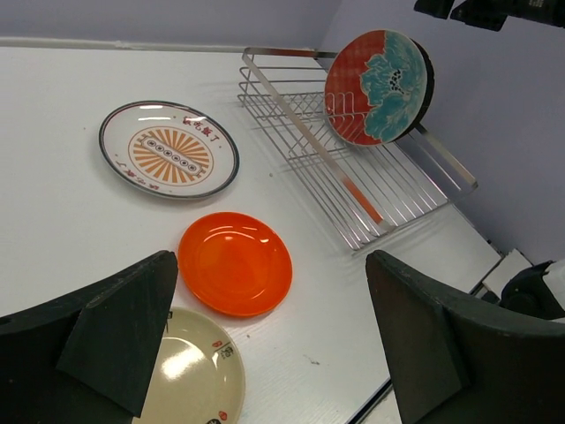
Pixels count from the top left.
(1) Pushing the white sunburst plate at (x=165, y=147) rightward: does that bring it nearer the image centre?
Solution: yes
(2) To keep the part of the cream plate at (x=197, y=388) in the shot while discarding one half, left or right, which half goes?
Solution: right
(3) Suppose the image is cut down the middle and the two halves trade places. Would the white sunburst plate at (x=165, y=147) then sit in the left-hand half?
Solution: no
